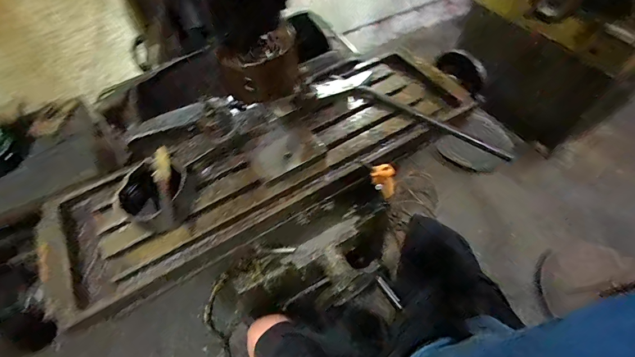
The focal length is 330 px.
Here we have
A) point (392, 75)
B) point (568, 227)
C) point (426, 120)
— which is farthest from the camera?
point (568, 227)

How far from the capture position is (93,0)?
52.79 inches

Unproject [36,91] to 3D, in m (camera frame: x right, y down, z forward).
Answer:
(-1.198, -0.373, 1.399)

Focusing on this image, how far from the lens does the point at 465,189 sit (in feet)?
5.106

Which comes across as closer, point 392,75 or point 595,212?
point 392,75

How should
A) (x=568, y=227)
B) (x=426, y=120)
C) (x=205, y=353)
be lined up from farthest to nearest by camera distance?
(x=568, y=227)
(x=205, y=353)
(x=426, y=120)

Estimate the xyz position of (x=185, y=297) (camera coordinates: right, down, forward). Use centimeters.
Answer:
(-51.2, 46.4, 127.3)

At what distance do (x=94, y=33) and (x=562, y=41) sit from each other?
6.432 feet

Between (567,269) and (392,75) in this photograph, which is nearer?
(392,75)

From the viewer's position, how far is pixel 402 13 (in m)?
2.170

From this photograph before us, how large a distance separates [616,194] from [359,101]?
1.320 meters

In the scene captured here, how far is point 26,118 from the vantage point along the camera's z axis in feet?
4.074

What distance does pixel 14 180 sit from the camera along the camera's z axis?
3.923ft

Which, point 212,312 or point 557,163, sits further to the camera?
point 557,163

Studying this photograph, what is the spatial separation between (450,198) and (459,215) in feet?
0.311

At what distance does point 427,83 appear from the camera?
2.367 feet

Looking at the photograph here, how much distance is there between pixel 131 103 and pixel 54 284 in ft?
1.227

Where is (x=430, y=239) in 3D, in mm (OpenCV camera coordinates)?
(254, 138, 735)

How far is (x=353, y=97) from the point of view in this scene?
0.681 meters

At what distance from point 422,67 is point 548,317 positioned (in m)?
1.145

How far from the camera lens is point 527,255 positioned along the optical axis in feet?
4.827

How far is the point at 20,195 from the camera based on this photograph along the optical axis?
1.207 meters

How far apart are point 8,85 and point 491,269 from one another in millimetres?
2137
